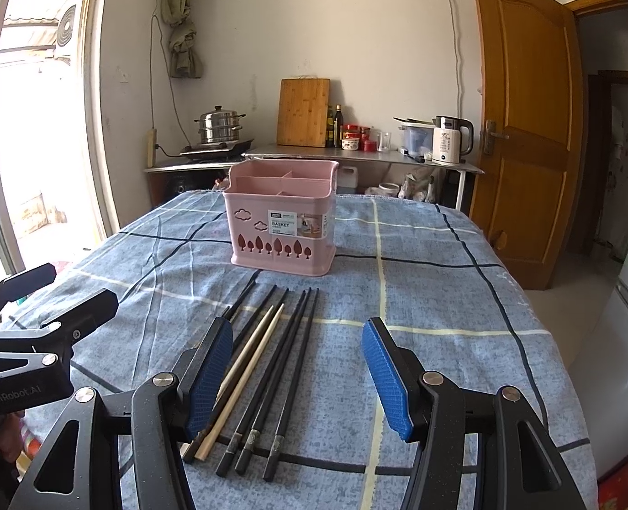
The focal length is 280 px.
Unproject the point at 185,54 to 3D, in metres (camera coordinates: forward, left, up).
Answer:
(1.361, 0.821, 1.331)

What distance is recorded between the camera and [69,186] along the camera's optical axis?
1.701 m

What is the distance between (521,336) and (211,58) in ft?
6.781

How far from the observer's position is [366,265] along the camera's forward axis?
0.397 meters

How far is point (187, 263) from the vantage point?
0.392 m

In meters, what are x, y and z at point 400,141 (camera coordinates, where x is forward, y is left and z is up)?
(1.553, -0.531, 0.684)

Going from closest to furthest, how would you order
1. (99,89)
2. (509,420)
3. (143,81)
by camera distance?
(509,420) < (99,89) < (143,81)

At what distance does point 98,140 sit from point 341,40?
58.54 inches

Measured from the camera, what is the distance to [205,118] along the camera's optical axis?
134.7 centimetres

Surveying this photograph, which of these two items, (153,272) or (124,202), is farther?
(124,202)

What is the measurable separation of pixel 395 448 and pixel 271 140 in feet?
5.859

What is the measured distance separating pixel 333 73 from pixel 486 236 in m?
1.305

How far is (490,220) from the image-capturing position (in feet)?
4.389

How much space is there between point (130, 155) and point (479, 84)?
6.936 ft

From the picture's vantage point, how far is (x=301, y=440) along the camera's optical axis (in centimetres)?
17.3

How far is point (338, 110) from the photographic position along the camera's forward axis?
1502mm

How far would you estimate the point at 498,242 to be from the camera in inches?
54.57

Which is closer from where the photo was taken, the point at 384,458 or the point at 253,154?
the point at 384,458

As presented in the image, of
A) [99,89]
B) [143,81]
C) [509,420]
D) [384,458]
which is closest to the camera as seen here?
[509,420]

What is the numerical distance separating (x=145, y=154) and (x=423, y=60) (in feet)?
5.724

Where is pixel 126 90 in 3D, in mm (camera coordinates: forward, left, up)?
(1073, 996, 901)

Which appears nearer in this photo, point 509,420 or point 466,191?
point 509,420

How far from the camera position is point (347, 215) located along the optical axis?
0.578m
